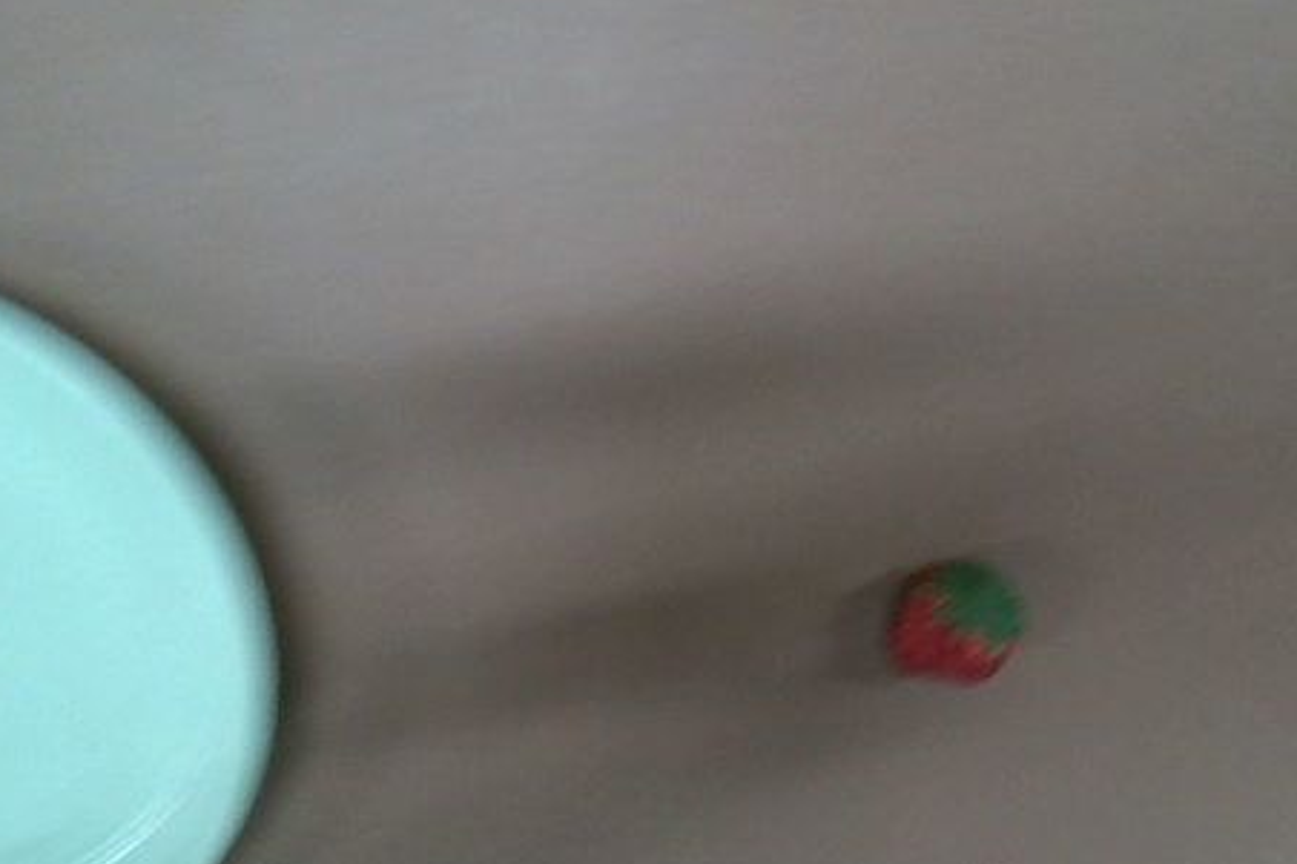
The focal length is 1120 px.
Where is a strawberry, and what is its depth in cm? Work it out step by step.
Position in the image: (954, 630)
Opposite edges: (893, 621), (1022, 621)
Size in the image = 1022 - 893 = 129 px
Real size: about 3.4 cm
Depth = focal length * real size / size in the image = 1120 * 3.4 / 129 = 29.5 cm
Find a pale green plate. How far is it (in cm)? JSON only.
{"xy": [30, 644], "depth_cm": 28.1}
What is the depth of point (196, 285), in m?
0.27
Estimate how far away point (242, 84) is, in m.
0.26
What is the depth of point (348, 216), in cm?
26.9
